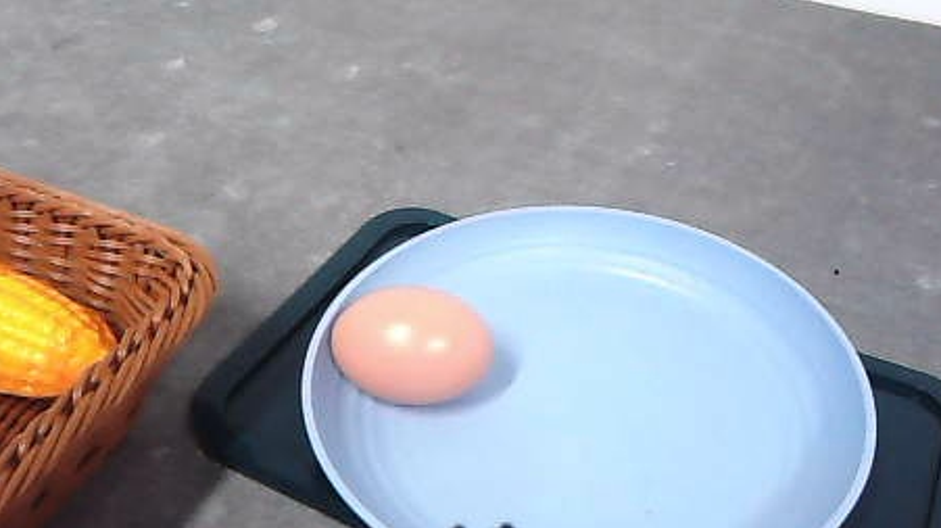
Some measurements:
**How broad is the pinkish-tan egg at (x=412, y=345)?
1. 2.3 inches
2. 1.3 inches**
1

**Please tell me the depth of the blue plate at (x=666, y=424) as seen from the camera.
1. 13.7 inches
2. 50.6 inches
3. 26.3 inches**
1

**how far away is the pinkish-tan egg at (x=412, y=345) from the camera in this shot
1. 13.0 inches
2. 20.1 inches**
1

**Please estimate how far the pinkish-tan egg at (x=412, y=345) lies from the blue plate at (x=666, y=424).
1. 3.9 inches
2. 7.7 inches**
1

